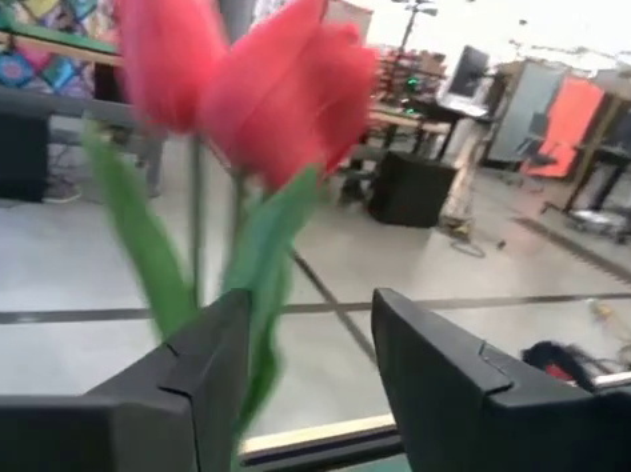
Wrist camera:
- Relative to the gripper in the camera image, which side does the broad leaf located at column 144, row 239 occupy, left or right?
= left
- If the hand sits mid-frame, which side of it, left or right, has less room to spare because of the broad leaf?
= left
